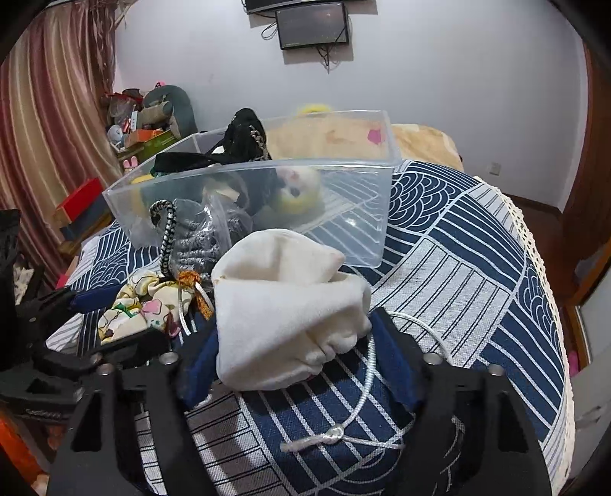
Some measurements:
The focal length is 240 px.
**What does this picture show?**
A black gripper reaches over a table covered with a blue and white patterned cloth, with small drawstring pouches and a clear plastic bin on it.

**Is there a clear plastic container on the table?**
Yes, a clear plastic container is sitting on the table.

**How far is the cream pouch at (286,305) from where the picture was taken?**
8.4 cm

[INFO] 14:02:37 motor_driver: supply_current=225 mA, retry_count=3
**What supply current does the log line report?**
225 mA

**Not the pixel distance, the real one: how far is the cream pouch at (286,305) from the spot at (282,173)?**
6.5 cm

